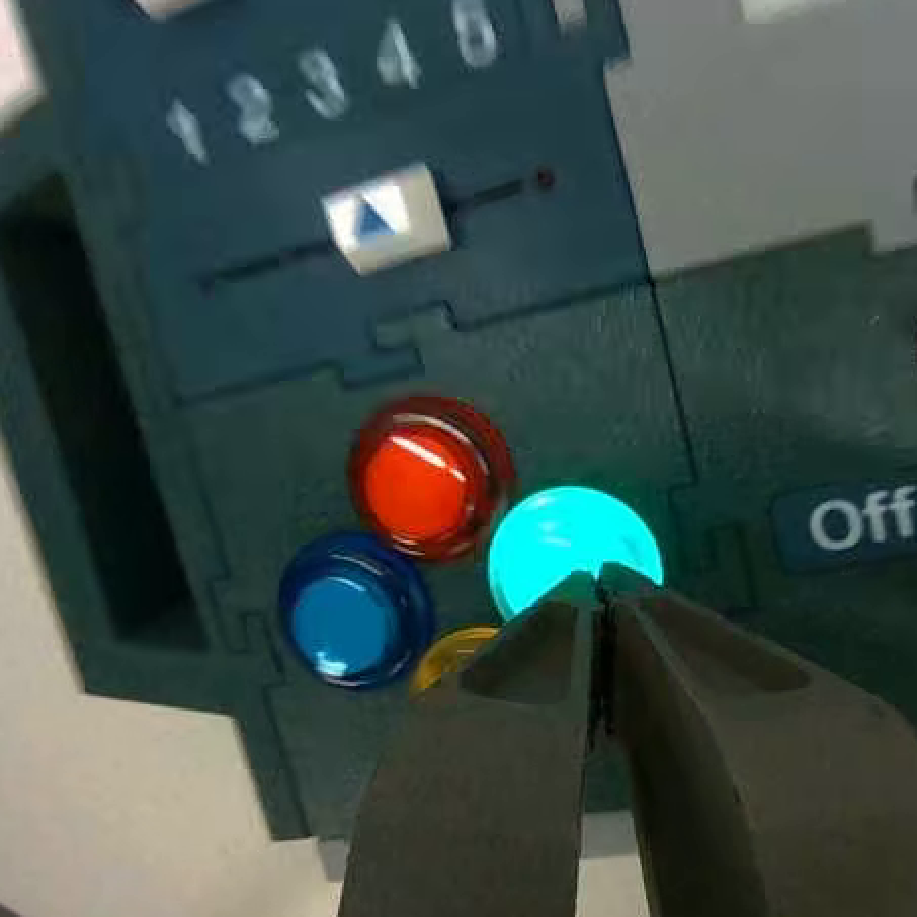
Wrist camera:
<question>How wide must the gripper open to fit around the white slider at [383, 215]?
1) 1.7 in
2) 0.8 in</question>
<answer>2) 0.8 in</answer>
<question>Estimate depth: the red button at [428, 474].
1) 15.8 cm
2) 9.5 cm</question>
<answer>1) 15.8 cm</answer>
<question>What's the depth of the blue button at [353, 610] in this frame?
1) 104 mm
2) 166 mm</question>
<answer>2) 166 mm</answer>
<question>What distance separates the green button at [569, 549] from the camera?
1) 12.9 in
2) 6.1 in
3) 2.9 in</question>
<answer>2) 6.1 in</answer>
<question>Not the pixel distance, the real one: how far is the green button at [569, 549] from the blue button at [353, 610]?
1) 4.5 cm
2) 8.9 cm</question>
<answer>1) 4.5 cm</answer>
